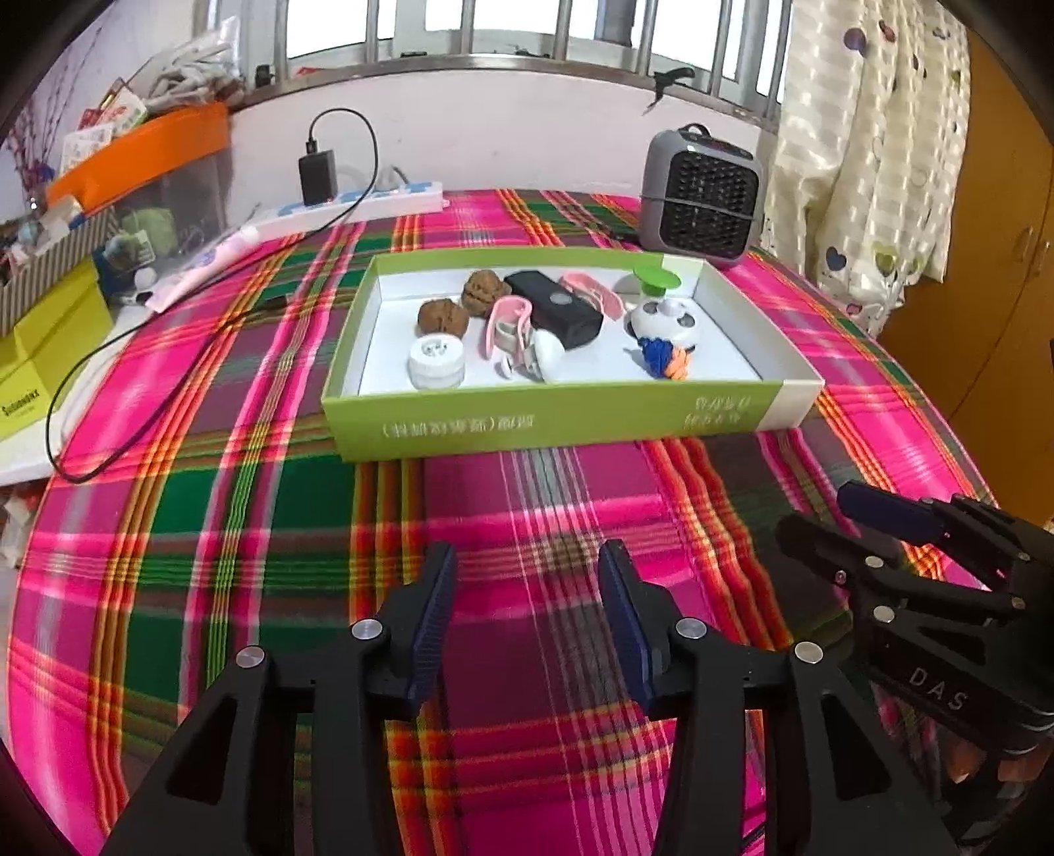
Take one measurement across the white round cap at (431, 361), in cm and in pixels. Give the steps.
Real size ≈ 2.7 cm
Opposite edges: (407, 361), (464, 361)
Size in the image = 464 − 407 = 57 px
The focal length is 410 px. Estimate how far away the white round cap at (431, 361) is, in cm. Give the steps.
Depth = focal length × real size ÷ size in the image = 410 × 2.7 ÷ 57 = 19.4 cm
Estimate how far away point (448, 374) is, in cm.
18.2
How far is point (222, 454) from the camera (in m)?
0.159
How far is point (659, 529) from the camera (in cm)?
15.1
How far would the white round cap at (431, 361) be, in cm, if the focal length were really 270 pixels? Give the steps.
Depth = focal length × real size ÷ size in the image = 270 × 2.7 ÷ 57 = 12.8 cm
